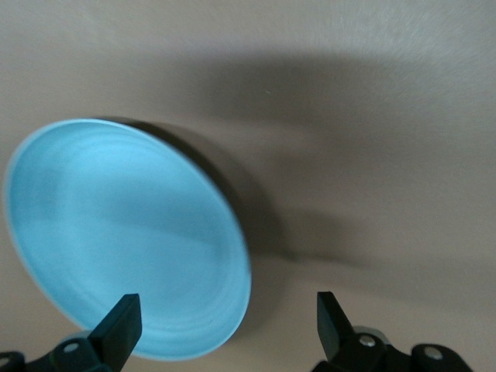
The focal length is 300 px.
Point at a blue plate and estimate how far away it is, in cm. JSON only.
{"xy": [125, 241], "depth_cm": 24.4}
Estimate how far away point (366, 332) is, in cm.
10.7
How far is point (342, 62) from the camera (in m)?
0.161
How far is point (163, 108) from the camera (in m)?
0.198
